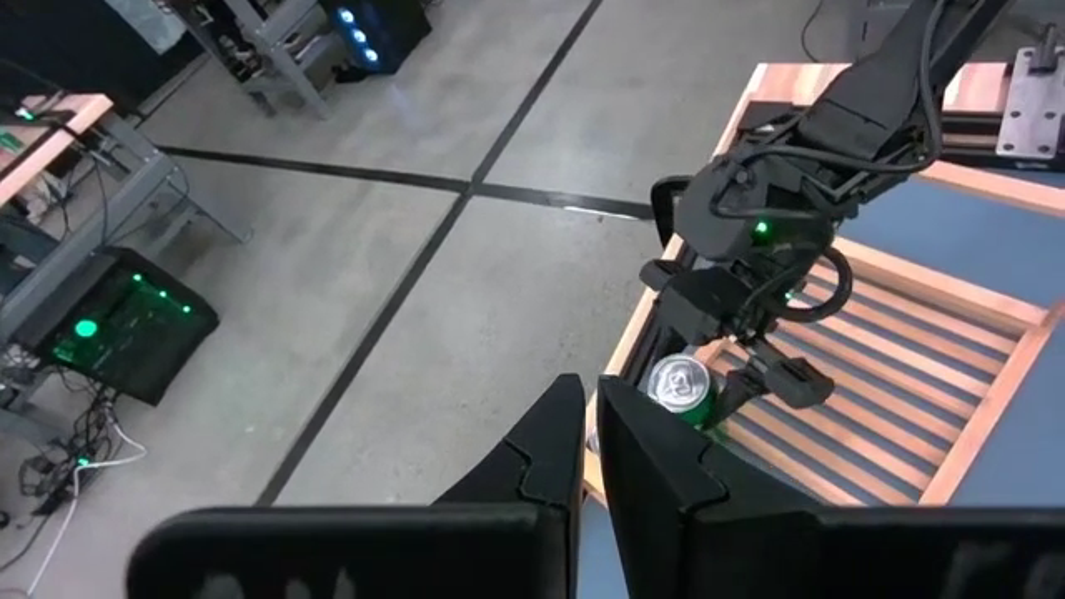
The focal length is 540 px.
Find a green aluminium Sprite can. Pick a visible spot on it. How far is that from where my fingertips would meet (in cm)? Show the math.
Where the fingertips would meet: pixel (587, 399), depth: about 11.0 cm
Green aluminium Sprite can: pixel (683, 390), depth: about 47.3 cm
Ahead = object depth - fingertip depth = 47.3 - 11.0 = 36.3 cm
Right of the fingertips: about 11.8 cm
Down from the fingertips: about 5.5 cm
Distance = sqrt(ahead^2 + right^2 + down^2) = sqrt(36.3^2 + 11.8^2 + 5.5^2) = 38.6 cm
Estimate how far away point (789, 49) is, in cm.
220.9
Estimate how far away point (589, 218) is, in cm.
206.0
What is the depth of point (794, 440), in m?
0.53
